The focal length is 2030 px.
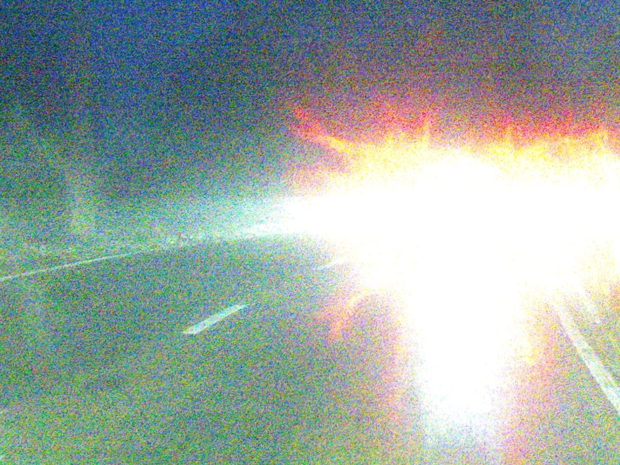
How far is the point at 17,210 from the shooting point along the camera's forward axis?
28.2 metres

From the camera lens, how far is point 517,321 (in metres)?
25.6

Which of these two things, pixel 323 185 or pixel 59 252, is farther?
pixel 59 252

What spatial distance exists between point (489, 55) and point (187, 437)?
15.1m

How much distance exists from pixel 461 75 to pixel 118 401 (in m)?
13.6

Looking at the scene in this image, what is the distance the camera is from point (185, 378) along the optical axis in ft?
46.5

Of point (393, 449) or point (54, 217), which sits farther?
point (54, 217)

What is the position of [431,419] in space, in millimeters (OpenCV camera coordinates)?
(731, 1121, 12241)

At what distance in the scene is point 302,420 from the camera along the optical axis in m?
12.2

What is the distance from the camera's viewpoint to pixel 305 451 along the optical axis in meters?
10.9

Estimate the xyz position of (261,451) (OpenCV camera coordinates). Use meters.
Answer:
(-0.25, 1.15, 10.79)

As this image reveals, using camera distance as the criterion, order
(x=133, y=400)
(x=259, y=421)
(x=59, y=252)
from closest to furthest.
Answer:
1. (x=259, y=421)
2. (x=133, y=400)
3. (x=59, y=252)

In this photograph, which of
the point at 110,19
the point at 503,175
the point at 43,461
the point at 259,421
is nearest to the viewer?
the point at 43,461

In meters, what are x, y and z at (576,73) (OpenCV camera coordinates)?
(4.54, -2.69, 34.44)

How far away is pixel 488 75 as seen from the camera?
84.2 ft

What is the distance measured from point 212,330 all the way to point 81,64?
102 feet

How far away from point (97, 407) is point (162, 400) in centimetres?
66

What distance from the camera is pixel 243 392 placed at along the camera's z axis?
44.4 feet

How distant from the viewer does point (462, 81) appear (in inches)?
1011

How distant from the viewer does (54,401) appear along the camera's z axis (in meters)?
13.0

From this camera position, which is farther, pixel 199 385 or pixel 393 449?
pixel 199 385

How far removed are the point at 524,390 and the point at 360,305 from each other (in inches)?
458

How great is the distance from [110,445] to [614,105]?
80.2ft
